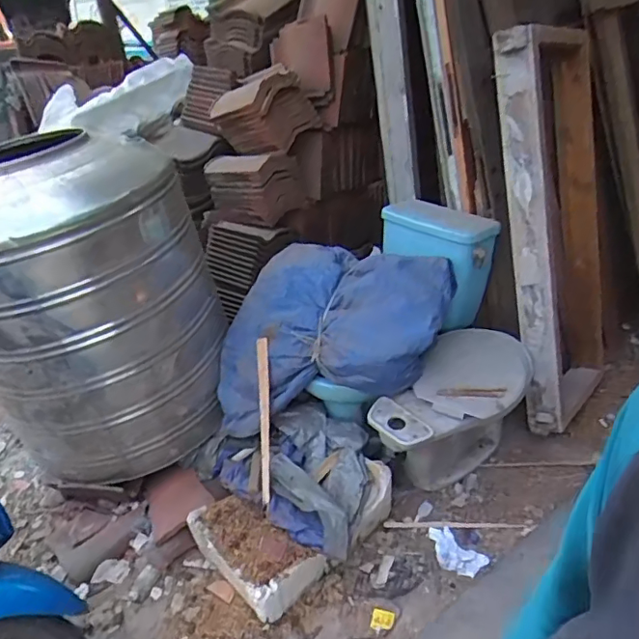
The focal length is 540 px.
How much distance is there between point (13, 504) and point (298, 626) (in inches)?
46.23

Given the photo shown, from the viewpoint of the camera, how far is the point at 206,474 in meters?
1.969

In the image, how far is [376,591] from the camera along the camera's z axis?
1.556 meters

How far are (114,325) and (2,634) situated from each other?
825 millimetres

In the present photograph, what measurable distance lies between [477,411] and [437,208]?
2.690 feet

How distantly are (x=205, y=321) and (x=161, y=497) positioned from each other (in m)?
0.637

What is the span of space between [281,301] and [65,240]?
0.662m

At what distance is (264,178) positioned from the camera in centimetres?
221.2

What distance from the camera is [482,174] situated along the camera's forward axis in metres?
1.999

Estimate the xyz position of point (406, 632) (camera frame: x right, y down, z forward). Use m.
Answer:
(0.236, 0.848, 1.462)

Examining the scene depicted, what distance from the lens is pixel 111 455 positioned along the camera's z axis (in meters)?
1.771

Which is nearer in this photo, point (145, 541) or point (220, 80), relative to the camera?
point (145, 541)

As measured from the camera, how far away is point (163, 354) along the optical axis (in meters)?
1.809

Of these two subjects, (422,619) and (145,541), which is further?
(145,541)

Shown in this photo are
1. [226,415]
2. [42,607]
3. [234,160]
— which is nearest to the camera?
[42,607]

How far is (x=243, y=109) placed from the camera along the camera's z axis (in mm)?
2390

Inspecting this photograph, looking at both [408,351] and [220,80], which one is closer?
[408,351]

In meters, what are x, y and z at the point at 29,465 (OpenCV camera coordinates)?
(-1.158, 0.584, 2.157)

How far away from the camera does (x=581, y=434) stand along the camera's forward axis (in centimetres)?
201.3

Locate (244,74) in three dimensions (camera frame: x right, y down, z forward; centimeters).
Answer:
(-36.7, -120.1, 265.2)

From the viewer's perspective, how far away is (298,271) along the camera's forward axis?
1834mm

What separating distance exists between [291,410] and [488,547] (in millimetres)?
746

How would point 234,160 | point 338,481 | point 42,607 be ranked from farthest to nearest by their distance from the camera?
1. point 234,160
2. point 338,481
3. point 42,607
